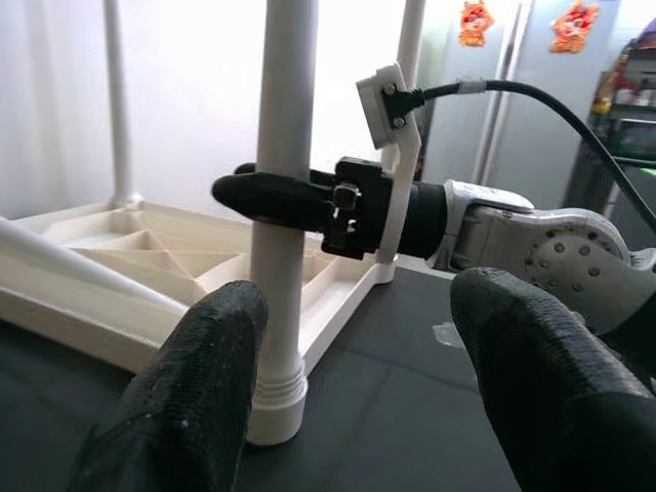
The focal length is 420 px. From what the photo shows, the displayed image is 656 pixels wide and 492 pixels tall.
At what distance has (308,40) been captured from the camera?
0.712ft

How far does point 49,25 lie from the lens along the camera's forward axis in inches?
24.19

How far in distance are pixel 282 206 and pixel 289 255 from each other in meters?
0.03

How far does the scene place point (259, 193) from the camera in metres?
0.23

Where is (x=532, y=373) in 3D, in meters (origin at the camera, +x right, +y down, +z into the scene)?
(0.033, 0.021, 0.069)

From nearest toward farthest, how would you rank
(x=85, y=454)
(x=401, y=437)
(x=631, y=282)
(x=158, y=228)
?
(x=85, y=454) → (x=631, y=282) → (x=401, y=437) → (x=158, y=228)

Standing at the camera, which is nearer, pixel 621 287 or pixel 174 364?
pixel 174 364

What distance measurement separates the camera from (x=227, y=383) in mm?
71

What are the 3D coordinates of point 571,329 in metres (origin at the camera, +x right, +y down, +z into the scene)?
(0.039, 0.014, 0.067)

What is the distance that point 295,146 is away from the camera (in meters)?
0.23

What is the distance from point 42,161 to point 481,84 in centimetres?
68.6

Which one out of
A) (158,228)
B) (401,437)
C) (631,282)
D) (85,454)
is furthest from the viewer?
(158,228)

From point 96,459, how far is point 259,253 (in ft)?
0.60

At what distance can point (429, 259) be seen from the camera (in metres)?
0.26

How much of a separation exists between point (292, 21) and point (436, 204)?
0.12m

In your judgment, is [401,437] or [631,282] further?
[401,437]

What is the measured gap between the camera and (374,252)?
9.94 inches

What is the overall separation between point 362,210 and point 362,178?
18 mm

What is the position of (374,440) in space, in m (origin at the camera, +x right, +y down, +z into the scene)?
(0.034, 0.153, 0.326)

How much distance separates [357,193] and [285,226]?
0.145ft

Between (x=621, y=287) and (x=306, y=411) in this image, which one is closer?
(x=621, y=287)

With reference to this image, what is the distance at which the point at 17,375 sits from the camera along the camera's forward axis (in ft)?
1.09

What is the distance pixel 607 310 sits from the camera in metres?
0.22
